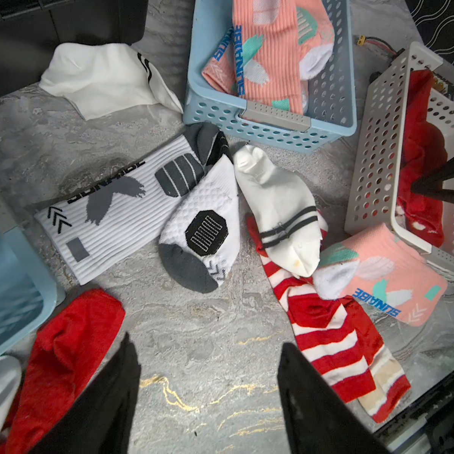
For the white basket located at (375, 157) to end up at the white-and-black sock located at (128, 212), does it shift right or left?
left
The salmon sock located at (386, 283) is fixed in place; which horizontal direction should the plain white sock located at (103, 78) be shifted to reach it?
right
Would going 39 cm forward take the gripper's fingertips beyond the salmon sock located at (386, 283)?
Yes.
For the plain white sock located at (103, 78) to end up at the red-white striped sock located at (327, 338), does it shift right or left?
right
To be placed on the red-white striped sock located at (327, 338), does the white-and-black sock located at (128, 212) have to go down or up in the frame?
down
